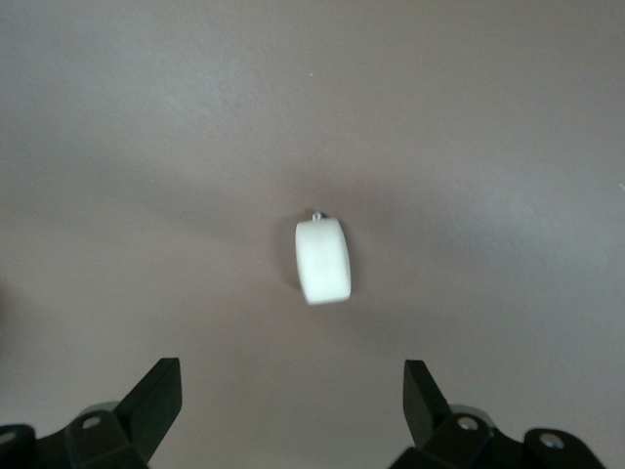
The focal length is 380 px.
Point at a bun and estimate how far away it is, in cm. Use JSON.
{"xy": [323, 262], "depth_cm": 26.9}
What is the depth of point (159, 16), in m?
0.261
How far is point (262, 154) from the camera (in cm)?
28.6
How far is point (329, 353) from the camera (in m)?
0.327
